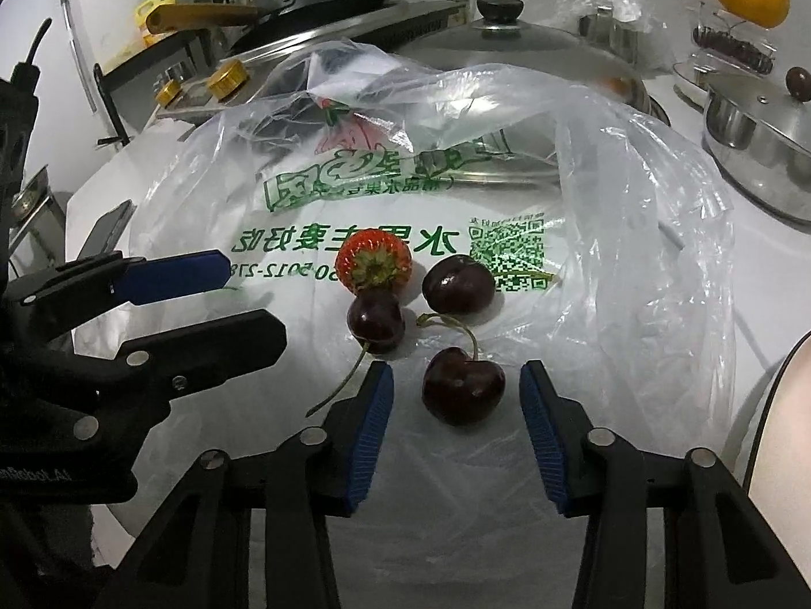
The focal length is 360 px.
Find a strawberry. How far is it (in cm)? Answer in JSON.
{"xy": [372, 256], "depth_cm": 14.5}
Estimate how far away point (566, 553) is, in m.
0.088
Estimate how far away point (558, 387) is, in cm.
12.7
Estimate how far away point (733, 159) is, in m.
0.195
